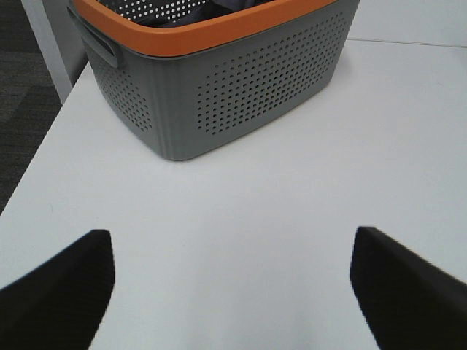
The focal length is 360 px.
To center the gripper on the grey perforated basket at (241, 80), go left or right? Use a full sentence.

Relative to the gripper, the grey perforated basket at (241, 80) is on the right.

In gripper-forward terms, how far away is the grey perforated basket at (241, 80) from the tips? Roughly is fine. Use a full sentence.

In the gripper's forward direction, the gap from the tips to the grey perforated basket at (241, 80) measures 0.32 m.

